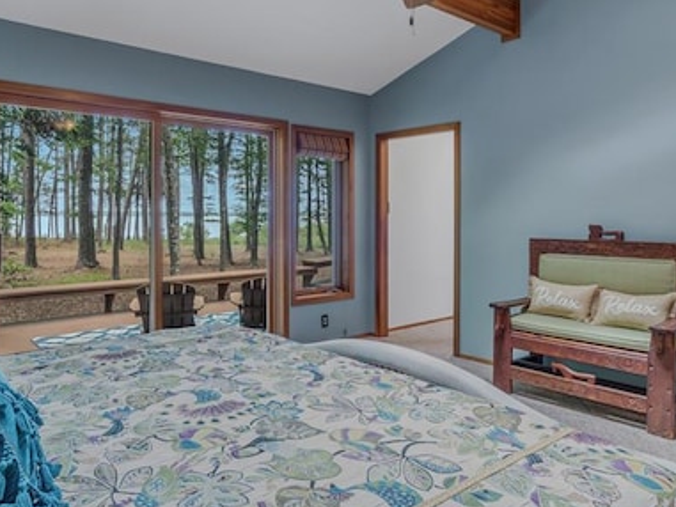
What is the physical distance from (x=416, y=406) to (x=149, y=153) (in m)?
3.07

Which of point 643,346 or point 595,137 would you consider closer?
point 643,346

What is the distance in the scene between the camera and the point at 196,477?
1.16m

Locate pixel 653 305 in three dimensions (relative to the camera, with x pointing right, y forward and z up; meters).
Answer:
(1.93, 3.65, -0.32)

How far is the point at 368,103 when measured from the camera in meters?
5.44

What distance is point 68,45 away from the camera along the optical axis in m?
3.31

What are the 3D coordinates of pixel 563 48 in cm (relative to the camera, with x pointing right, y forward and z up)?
(165, 421, 154)

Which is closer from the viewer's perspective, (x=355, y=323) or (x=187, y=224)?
(x=187, y=224)

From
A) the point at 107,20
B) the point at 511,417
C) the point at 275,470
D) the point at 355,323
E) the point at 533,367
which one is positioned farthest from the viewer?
the point at 355,323

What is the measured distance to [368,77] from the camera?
5.06 metres

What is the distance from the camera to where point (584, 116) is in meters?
4.15

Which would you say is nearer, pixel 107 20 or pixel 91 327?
pixel 107 20

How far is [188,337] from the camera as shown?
2393 mm

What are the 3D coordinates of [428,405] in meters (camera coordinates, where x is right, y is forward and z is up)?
(0.26, 1.66, -0.45)

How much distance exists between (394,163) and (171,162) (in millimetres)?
2729

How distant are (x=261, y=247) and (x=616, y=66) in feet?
9.85

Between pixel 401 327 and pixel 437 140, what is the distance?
7.33ft

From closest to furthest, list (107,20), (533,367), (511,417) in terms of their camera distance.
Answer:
(511,417) < (107,20) < (533,367)

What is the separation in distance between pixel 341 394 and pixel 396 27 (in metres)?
3.54

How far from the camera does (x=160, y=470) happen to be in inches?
46.2

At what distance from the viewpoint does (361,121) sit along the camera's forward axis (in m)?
5.40

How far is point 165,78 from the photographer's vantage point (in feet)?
12.7

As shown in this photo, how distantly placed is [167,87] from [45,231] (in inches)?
54.9
